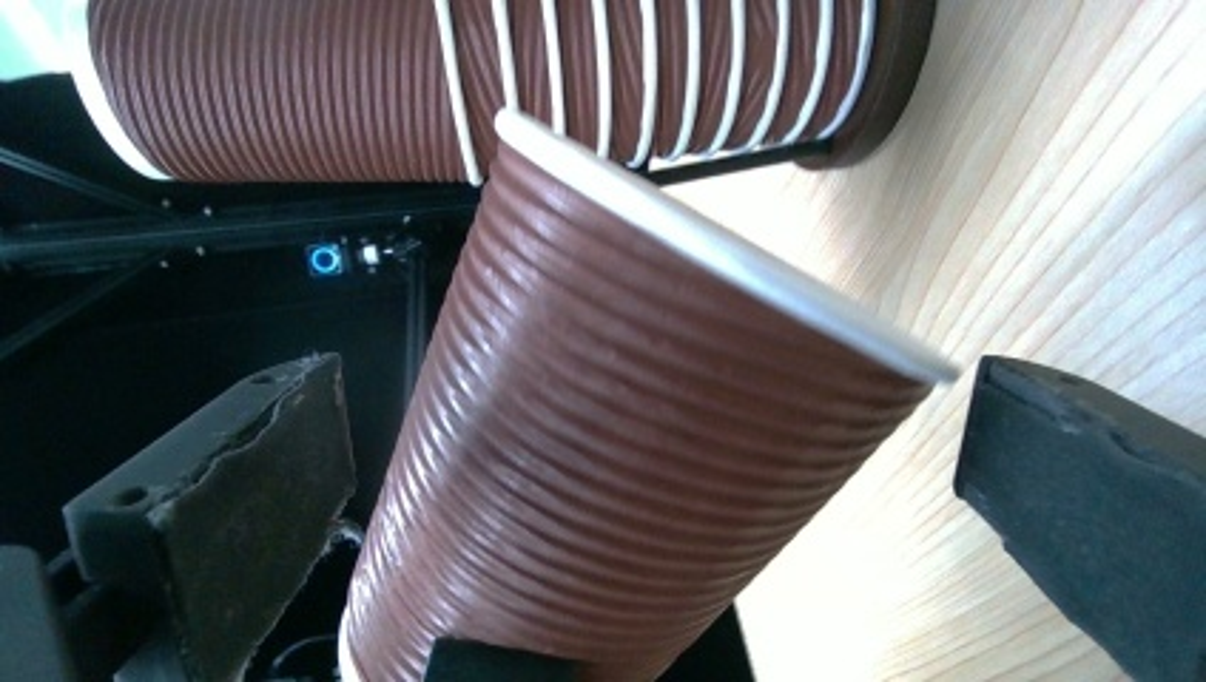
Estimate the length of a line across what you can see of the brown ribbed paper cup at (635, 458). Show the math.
True span ≈ 6.6 cm
Endpoints: (416, 390), (812, 514)
Apparent span = sqrt((812 - 416)^2 + (514 - 390)^2) = 415 px
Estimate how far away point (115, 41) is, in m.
0.177
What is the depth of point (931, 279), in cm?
19.9
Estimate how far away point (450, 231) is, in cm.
147.2
